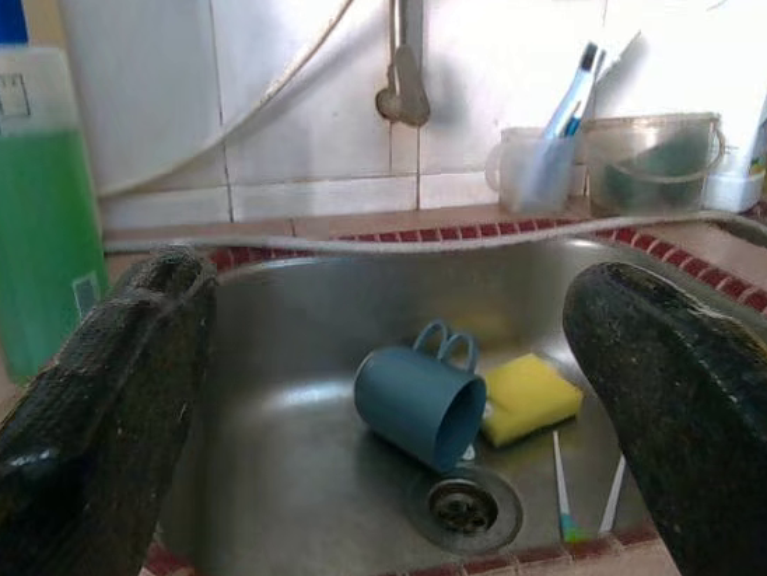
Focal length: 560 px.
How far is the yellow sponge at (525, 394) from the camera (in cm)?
52.2
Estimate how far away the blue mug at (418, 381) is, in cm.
47.7
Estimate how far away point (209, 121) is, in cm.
52.2
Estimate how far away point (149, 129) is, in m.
0.514
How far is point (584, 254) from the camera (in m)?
0.518
